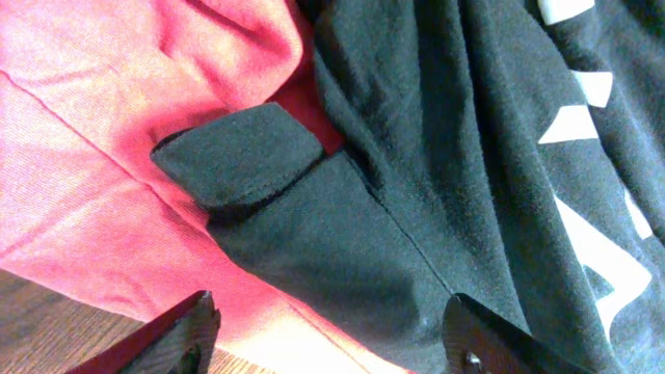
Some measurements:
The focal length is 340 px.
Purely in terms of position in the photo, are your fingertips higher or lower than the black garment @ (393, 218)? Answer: In the photo, the fingertips appear lower than the black garment @ (393, 218).
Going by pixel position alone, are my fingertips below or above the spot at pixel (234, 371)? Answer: In the image, the fingertips are above the spot at pixel (234, 371).
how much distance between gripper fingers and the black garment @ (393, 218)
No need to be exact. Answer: I estimate 4 centimetres.
